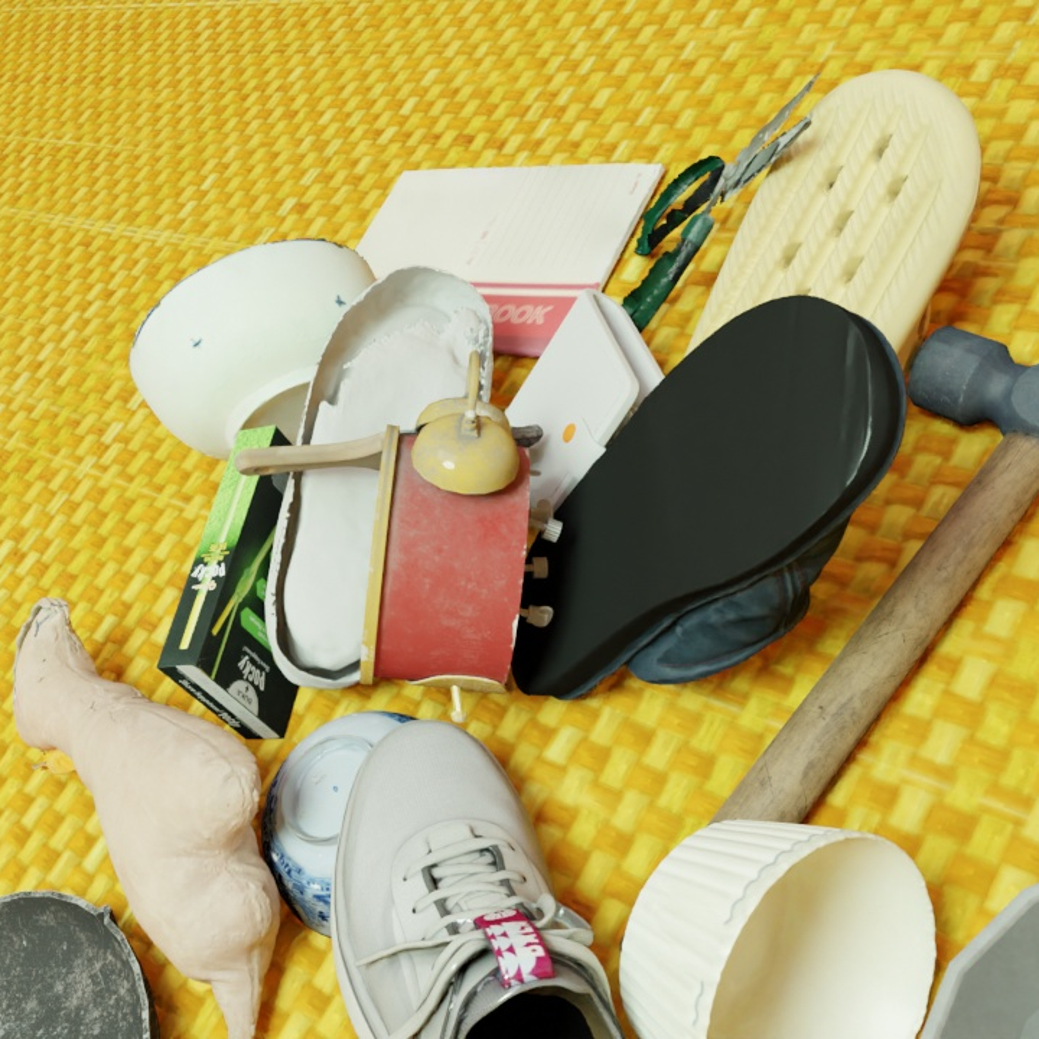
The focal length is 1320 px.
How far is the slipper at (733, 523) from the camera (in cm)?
55.2
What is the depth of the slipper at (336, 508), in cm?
70.6
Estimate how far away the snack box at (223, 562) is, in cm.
70.9
